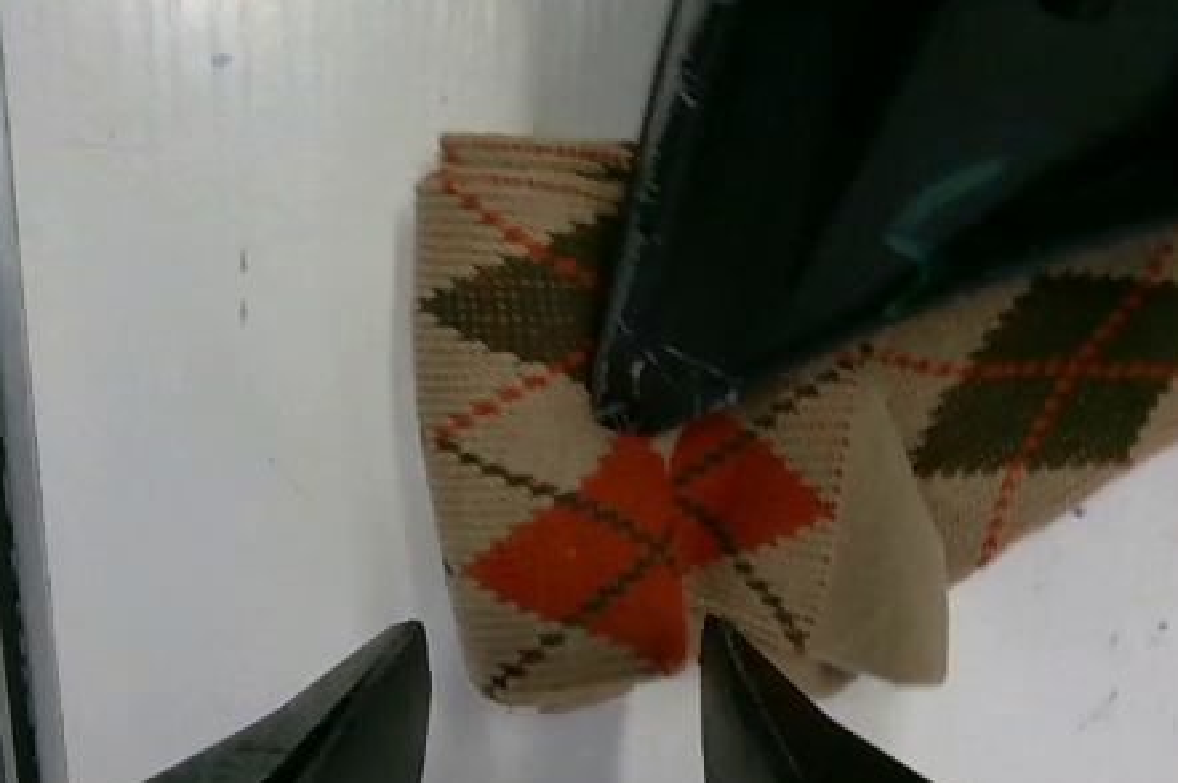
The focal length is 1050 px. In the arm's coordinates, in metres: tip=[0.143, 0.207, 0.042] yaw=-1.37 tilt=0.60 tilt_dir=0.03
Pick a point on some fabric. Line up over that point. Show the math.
Fabric: at (808, 515)
Spot straight below the gripper: (559, 640)
Gap right in the picture ≈ 0.041 m
Gap up in the picture ≈ 0.013 m
Picture right, in the arm's axes = (cos(yaw), sin(yaw)) = (cos(-1.37), sin(-1.37)) = (0.199, -0.980)
Picture up, in the arm's axes = (-sin(yaw), cos(yaw)) = (0.980, 0.199)
Move = gap right * picture right + gap up * picture up = 0.041 * (0.199, -0.980) + 0.013 * (0.980, 0.199) = (0.021, -0.038) m
Target = tip + move = (0.143, 0.207) + (0.021, -0.038) = (0.164, 0.169) m
Distance to move = sqrt(0.021^2 + (-0.038)^2) = 0.043 m
Lined up before moving (within 0.02 m)? 0.043 >= 0.02, so no
